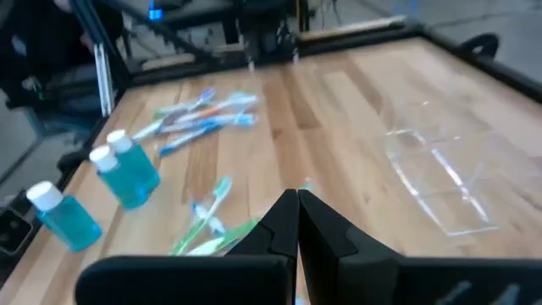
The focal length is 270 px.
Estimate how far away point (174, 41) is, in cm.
60.7
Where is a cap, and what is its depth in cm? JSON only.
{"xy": [44, 195], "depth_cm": 27.1}
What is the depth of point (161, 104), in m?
0.576
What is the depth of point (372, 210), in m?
0.310
